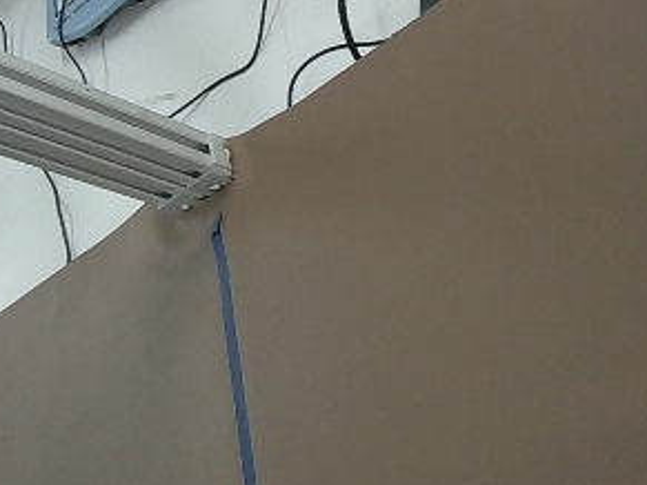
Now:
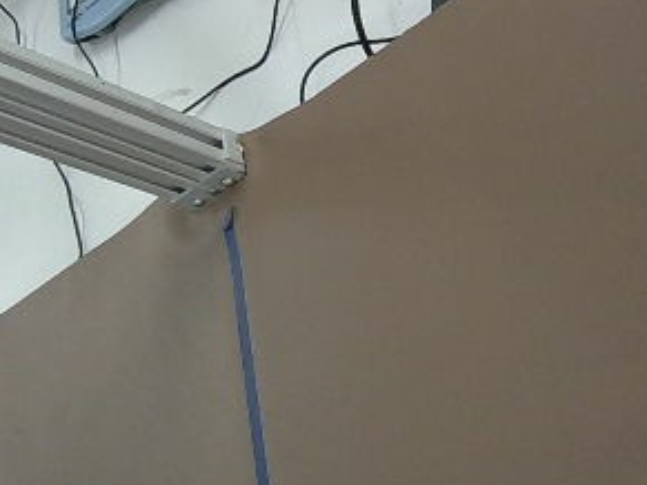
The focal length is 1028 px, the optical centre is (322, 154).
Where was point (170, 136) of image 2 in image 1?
[156, 142]
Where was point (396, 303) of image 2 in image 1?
[385, 309]
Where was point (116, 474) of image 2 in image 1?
[104, 483]
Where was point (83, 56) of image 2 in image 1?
[70, 60]
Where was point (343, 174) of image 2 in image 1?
[331, 179]
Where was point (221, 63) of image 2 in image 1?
[208, 67]
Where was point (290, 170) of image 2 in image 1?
[277, 175]
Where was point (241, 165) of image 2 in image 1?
[228, 170]
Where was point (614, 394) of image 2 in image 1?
[604, 402]
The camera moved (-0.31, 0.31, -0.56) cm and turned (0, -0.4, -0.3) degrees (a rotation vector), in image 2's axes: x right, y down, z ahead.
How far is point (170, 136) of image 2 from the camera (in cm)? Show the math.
Same point in image 1: (156, 142)
Lens distortion: small
With the camera's turn undone = (156, 142) rotated by (0, 0.4, 0.3) degrees = (163, 141)
Shift in x = 163 - 170 = -7 px, too small to triangulate
Estimated depth ≈ 68.3 cm
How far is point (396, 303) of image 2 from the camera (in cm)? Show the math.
Same point in image 1: (385, 309)
Lens distortion: small
With the camera's turn undone = (385, 309) rotated by (0, 0.4, 0.3) degrees = (391, 309)
Shift in y = 309 - 303 = 6 px, too small to triangulate
Estimated depth ≈ 60.6 cm
